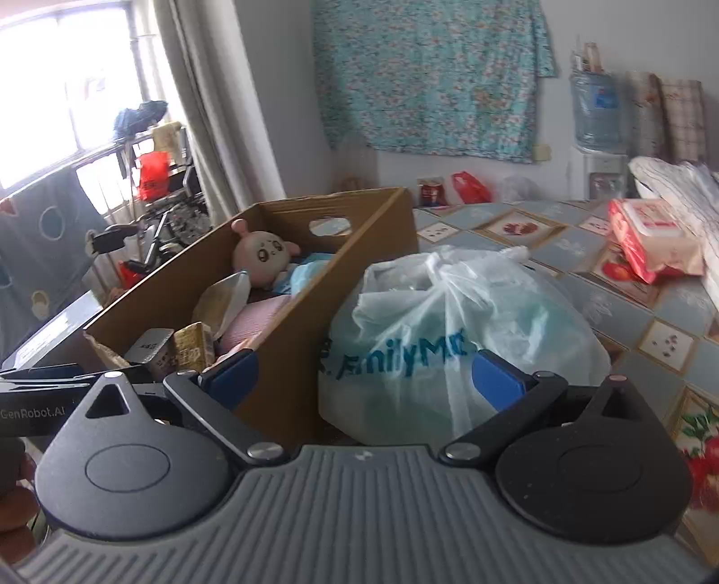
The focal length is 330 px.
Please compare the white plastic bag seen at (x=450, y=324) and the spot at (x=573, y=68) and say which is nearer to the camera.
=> The white plastic bag seen at (x=450, y=324) is in front.
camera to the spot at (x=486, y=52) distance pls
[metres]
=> That's 1.42 metres.
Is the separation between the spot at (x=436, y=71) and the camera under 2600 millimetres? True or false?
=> True
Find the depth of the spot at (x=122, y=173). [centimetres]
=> That's 202 centimetres.
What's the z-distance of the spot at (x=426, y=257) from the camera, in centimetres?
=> It's roughly 28 centimetres from the lens.
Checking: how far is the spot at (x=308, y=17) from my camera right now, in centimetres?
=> Maybe 164 centimetres.
